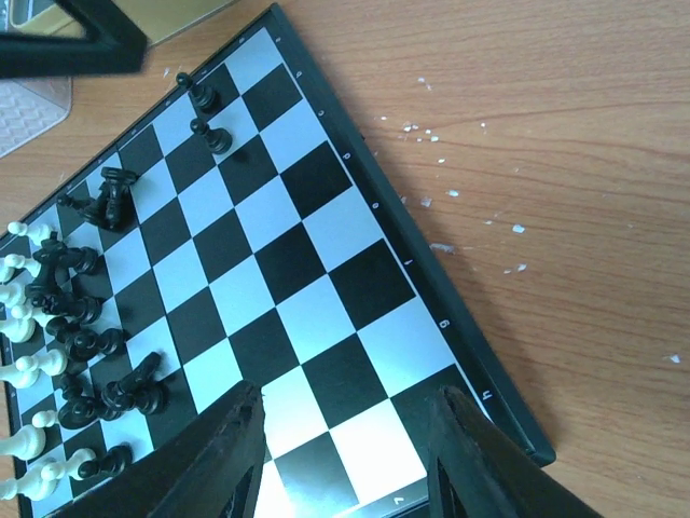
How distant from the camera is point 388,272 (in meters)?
0.19

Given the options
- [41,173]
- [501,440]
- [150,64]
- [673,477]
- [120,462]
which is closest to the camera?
[501,440]

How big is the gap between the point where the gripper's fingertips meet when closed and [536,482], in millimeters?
47

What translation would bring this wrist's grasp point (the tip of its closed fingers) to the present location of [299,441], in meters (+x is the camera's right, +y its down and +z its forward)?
(-0.022, 0.051, 0.093)

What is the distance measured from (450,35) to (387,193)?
0.10 m

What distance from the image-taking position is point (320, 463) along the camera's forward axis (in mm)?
183

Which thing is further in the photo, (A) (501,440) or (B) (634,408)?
(B) (634,408)

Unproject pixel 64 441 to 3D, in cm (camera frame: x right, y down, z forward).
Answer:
(-16.3, 10.8, 24.3)

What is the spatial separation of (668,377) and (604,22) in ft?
0.52

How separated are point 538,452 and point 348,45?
228 millimetres

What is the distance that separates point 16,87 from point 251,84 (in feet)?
0.65

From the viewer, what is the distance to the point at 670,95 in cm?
17.6

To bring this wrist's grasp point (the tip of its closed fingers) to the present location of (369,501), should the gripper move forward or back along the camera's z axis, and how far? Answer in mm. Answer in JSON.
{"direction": "forward", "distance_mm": 77}

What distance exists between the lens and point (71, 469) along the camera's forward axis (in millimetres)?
222

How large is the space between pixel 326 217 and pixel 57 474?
0.19 meters

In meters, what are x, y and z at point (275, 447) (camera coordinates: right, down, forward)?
(-0.032, 0.087, 0.193)

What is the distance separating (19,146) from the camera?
361mm

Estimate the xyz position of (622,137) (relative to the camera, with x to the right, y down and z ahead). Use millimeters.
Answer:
(120, -51, 180)

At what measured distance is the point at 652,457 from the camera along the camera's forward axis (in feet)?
0.50

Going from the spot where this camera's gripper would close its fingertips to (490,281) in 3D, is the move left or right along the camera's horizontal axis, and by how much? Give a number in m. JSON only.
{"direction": "right", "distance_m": 0.064}

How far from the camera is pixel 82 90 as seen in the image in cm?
34.5

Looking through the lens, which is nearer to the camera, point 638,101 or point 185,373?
point 638,101

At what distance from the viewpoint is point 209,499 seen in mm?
64

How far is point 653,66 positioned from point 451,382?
0.16m

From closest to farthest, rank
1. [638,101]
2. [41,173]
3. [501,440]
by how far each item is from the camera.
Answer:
[501,440] < [638,101] < [41,173]

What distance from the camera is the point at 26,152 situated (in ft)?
1.17

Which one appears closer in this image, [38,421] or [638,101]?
[638,101]
